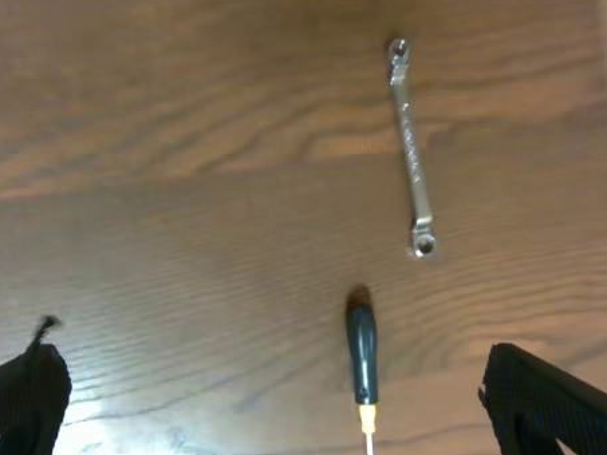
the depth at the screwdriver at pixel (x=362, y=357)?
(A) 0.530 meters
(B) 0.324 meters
B
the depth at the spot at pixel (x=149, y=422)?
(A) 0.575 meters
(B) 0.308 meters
B
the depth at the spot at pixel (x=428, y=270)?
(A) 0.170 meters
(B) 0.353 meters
B
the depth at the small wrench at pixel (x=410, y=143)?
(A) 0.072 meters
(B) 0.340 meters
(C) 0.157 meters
B
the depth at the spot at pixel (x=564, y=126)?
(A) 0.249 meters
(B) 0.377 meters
B
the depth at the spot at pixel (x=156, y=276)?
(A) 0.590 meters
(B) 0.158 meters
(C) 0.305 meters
C
